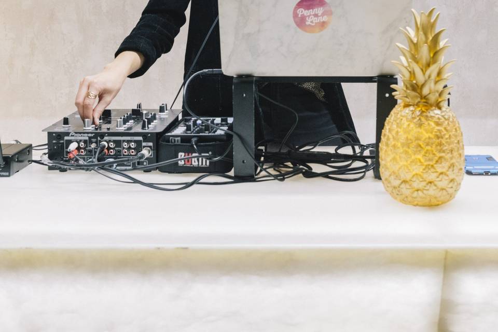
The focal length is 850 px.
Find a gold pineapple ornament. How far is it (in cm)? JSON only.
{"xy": [423, 123], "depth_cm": 131.0}
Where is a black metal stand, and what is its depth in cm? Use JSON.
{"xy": [249, 114], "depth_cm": 154.2}
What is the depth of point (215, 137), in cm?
158.6
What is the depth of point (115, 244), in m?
1.262
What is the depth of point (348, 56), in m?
1.479
